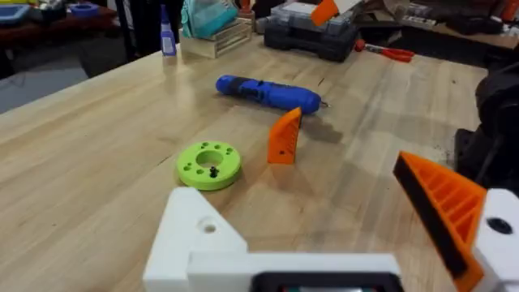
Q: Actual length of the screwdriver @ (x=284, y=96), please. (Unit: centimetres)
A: It measures roughly 22.8 cm.
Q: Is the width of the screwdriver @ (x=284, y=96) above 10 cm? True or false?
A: false
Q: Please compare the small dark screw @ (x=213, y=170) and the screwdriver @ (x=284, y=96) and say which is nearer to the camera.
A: The small dark screw is the nearer one.
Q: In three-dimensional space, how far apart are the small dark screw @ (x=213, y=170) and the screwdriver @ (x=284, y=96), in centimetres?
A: Roughly 22.6 cm.
